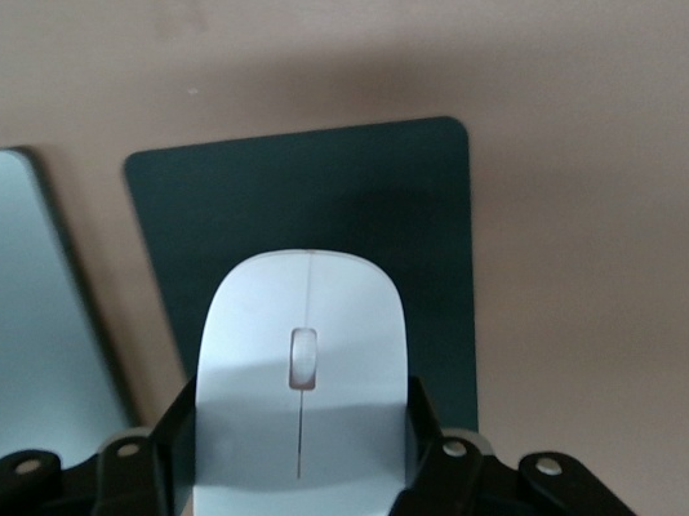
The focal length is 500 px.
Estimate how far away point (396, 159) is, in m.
0.232
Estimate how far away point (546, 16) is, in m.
0.206
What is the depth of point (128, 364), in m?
0.290
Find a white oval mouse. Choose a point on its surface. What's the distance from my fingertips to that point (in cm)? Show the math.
Where the fingertips would meet: at (304, 401), depth: about 16.4 cm
White oval mouse: at (301, 370), depth: about 13.3 cm
Ahead = object depth - fingertip depth = 13.3 - 16.4 = -3.1 cm
Right of the fingertips: about 0.1 cm
Down from the fingertips: about -2.0 cm
Straight-line distance = sqrt(ahead^2 + right^2 + down^2) = sqrt((-3.1)^2 + 0.1^2 + (-2.0)^2) = 3.7 cm
